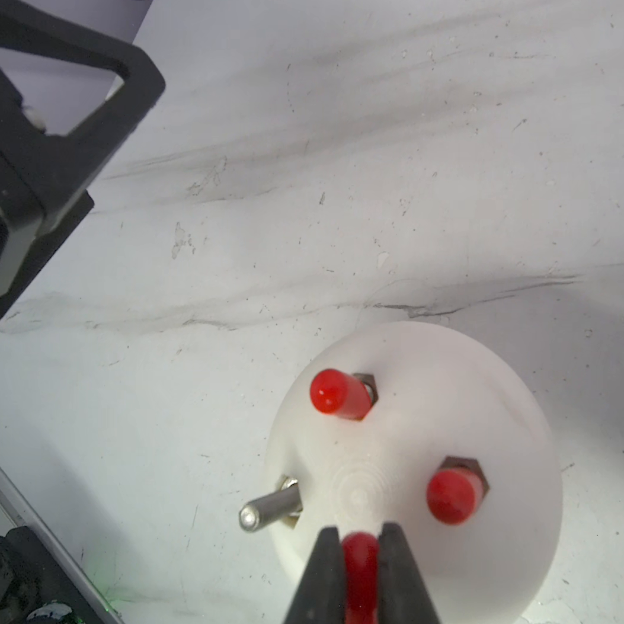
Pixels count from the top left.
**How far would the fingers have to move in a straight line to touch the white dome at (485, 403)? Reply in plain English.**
From the end effector fingertips to the white dome at (485, 403) it is 5.9 cm.

